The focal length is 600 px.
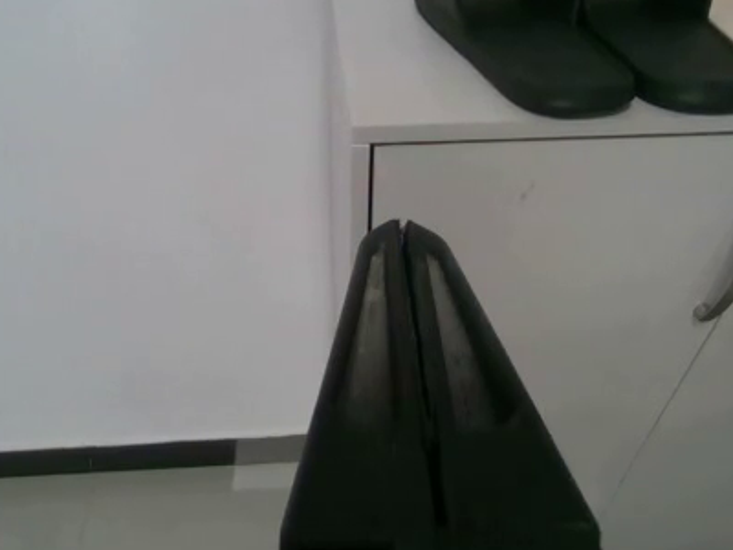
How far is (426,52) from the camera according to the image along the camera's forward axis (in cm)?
36.6

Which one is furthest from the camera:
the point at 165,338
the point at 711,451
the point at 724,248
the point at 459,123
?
the point at 165,338

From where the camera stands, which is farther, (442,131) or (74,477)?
(74,477)

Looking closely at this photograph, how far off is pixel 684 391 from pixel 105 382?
2.480 ft

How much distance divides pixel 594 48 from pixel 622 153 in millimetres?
66

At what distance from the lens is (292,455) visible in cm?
103.8

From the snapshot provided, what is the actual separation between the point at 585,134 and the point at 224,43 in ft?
1.307

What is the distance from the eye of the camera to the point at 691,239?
388 millimetres

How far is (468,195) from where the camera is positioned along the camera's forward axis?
33.7 cm

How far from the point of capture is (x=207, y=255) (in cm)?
74.3

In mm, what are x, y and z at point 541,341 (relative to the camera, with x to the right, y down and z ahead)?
(127, 49, 443)

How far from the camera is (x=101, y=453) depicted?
980 millimetres

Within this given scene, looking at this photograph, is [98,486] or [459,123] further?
[98,486]

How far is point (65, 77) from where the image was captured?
0.586 metres

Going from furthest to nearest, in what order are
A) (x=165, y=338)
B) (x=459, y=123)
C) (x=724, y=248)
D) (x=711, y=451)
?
1. (x=165, y=338)
2. (x=711, y=451)
3. (x=724, y=248)
4. (x=459, y=123)

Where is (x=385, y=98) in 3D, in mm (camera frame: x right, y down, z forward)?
(10, -94, 318)

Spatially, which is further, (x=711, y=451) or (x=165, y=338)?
(x=165, y=338)

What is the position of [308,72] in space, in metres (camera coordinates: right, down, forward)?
(-0.060, -0.206, 0.605)

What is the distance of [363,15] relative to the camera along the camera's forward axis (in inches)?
16.31

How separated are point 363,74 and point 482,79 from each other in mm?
68

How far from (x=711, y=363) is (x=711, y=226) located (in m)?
0.164

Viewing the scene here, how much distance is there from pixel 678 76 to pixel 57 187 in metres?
0.617

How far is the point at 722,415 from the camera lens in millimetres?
551
